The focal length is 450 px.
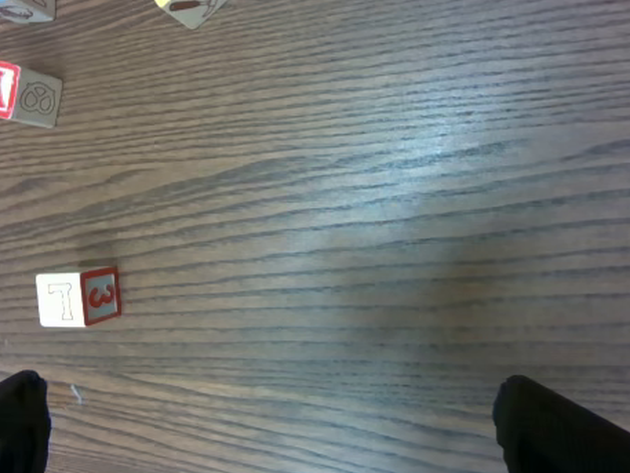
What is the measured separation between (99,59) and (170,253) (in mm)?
120

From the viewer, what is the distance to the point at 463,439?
212mm

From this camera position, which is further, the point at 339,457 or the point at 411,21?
the point at 339,457

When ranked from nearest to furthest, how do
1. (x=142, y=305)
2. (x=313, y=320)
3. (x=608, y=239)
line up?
1. (x=608, y=239)
2. (x=313, y=320)
3. (x=142, y=305)

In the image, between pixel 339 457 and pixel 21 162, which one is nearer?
pixel 339 457

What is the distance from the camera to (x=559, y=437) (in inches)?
3.06

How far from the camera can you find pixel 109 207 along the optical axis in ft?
0.83

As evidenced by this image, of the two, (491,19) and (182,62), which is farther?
(182,62)

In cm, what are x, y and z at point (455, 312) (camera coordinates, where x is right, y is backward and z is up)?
(6.4, -20.9, -3.5)

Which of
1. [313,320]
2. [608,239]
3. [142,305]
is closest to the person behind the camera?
[608,239]

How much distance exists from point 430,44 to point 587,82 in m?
0.07

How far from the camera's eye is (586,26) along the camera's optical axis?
0.19m

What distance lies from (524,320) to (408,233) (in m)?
0.06

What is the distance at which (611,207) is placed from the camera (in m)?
0.19

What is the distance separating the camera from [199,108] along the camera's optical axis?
0.770ft

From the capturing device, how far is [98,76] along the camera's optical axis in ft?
0.82

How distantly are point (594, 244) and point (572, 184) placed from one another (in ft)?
0.09

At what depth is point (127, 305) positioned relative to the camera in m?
0.26

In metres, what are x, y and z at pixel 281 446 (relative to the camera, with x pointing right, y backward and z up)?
(-0.018, -0.236, -0.111)

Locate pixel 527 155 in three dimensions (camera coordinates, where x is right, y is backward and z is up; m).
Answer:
(0.090, -0.197, 0.035)

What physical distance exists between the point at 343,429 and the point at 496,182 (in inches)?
5.48

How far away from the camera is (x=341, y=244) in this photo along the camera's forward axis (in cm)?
22.0
